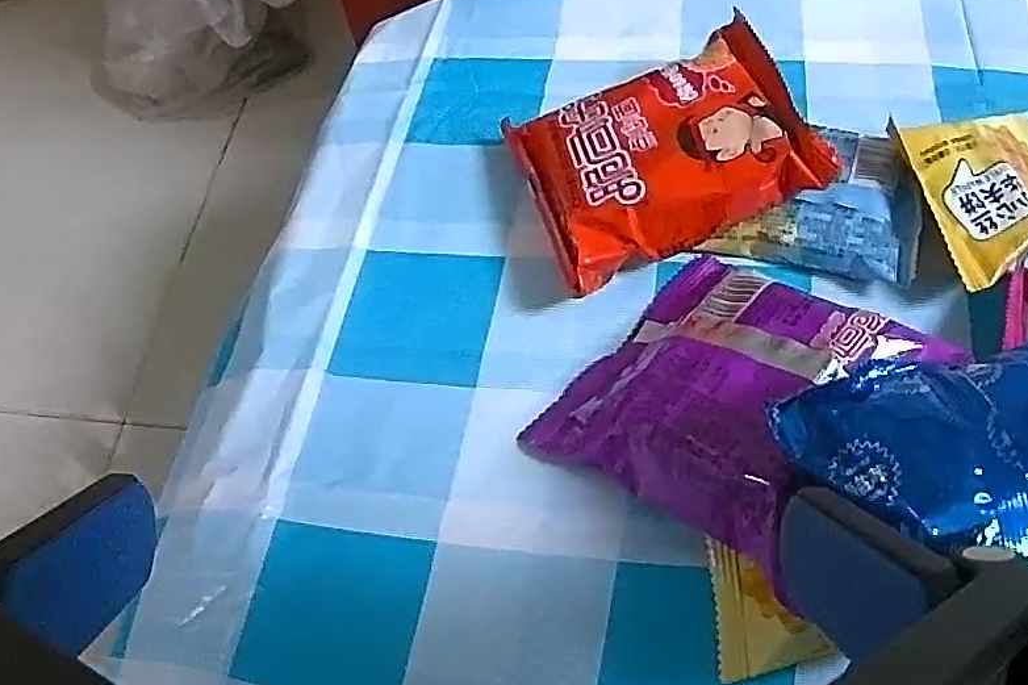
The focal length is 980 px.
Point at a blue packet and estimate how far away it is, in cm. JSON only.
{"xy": [972, 454], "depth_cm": 19.1}
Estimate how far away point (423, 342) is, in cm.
33.0
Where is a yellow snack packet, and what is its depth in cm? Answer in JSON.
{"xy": [760, 638], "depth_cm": 24.0}
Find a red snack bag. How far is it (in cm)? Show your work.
Location: (643, 170)
Opposite edges: (540, 209), (788, 96)
Size in pixels = sqrt((788 - 540)^2 + (209 - 96)^2) = 273 px
Physical size: about 9.3 cm
Depth = focal length * physical size / size in pixels = 980 * 9.3 / 273 = 33.4 cm
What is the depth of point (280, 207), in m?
0.78
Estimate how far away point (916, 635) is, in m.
0.08
